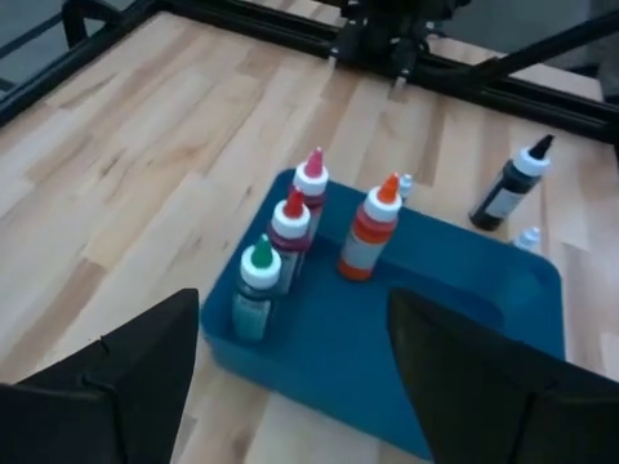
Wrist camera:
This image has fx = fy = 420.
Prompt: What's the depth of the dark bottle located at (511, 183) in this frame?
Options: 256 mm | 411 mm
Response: 411 mm

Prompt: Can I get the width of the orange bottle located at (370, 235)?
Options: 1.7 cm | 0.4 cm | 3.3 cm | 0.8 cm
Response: 3.3 cm

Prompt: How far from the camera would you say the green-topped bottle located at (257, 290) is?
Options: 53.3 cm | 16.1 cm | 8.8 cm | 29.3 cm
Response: 29.3 cm

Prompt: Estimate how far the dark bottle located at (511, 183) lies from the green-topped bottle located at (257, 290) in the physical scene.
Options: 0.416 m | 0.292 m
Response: 0.292 m

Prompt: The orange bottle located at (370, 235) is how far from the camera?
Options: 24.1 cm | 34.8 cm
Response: 34.8 cm

